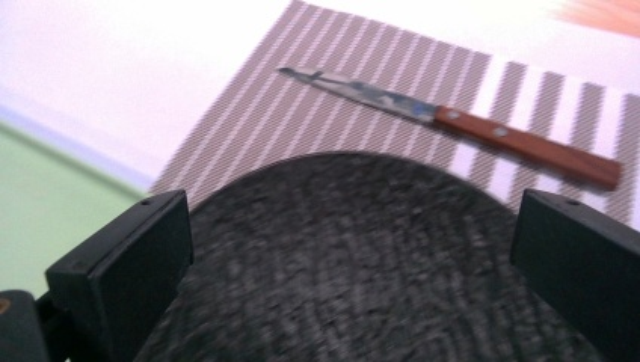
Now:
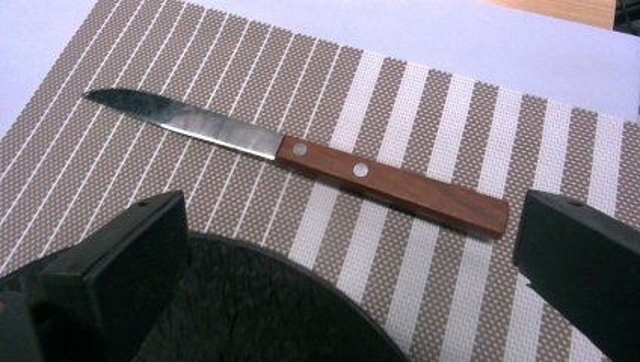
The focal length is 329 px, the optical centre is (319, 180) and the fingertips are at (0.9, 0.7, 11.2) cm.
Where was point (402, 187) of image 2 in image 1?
[534, 147]
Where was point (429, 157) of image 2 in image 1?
[550, 131]
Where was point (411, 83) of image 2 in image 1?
[532, 79]
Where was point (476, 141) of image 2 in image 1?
[588, 122]
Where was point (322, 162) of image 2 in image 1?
[470, 124]
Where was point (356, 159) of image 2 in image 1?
[497, 124]
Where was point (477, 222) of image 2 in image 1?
[596, 174]
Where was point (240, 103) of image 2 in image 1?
[398, 84]
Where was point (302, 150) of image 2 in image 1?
[455, 115]
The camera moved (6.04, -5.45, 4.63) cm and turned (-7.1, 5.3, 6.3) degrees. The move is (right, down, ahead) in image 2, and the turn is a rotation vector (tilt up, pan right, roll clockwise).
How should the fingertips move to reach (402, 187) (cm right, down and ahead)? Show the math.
In image 1: (534, 147)
Lens distortion: small
Without the rotation = (534, 147) rotated by (7.1, -5.3, -6.3) degrees = (491, 87)
Shift in y = 87 - 187 = -100 px
Pixels from centre = 87 - 180 = -93 px
Depth = (focal length · move down - pixels from centre · move ahead) / shift = (329 · (-5.45) - (-93) · 4.63) / (-100) = (-1793.05 - (-430.59)) / (-100) = -1362.46 / (-100) = 13.6 cm
Right of the camera = (x - centre x) · depth / focal length = (402 - 319) · 13.6 / 329 = 3.4 cm
Down from the camera = (y - centre y) · depth / focal length = (187 - 180) · 13.6 / 329 = 0.3 cm
Offset = (right, down, depth) - fingertips = (3.4, 0.3, 13.6) - (0.9, 0.7, 11.2) = (2.5, -0.4, 2.4) cm
Would the fingertips close on that exact spot? no
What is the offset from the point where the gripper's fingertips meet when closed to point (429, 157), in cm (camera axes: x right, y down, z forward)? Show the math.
In image 1: (550, 131)
Lens distortion: small
Without the rotation = (550, 131) rotated by (7.1, -5.3, -6.3) degrees = (505, 69)
Shift in y = 69 - 157 = -88 px
Pixels from centre = 69 - 180 = -111 px
Depth = (focal length · move down - pixels from centre · move ahead) / shift = (329 · (-5.45) - (-111) · 4.63) / (-88) = (-1793.05 - (-513.93)) / (-88) = -1279.12 / (-88) = 14.5 cm
Right of the camera = (x - centre x) · depth / focal length = (429 - 319) · 14.5 / 329 = 4.8 cm
Down from the camera = (y - centre y) · depth / focal length = (157 - 180) · 14.5 / 329 = -1.0 cm
Offset = (right, down, depth) - fingertips = (4.8, -1.0, 14.5) - (0.9, 0.7, 11.2) = (3.9, -1.7, 3.3) cm
Would the fingertips close on that exact spot? no
